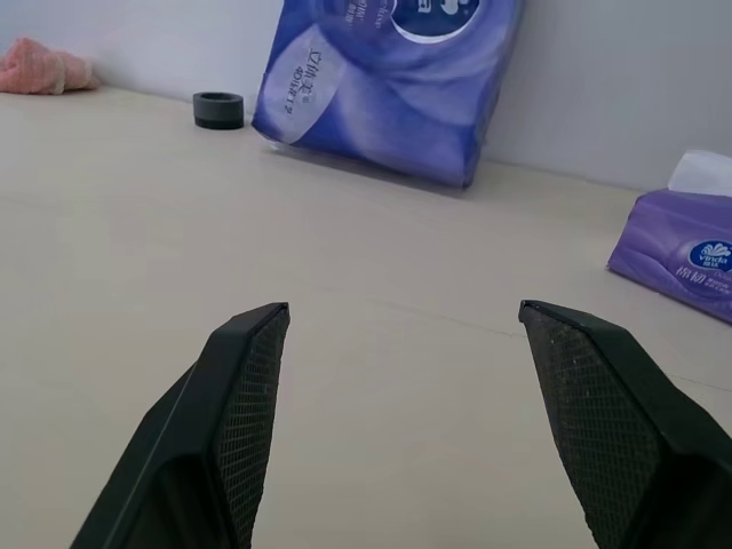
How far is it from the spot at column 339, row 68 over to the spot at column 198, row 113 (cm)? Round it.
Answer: 21 cm
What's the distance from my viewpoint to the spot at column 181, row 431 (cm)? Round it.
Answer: Looks like 6 cm.
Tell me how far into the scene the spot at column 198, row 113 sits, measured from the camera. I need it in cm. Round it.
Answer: 57 cm, roughly.
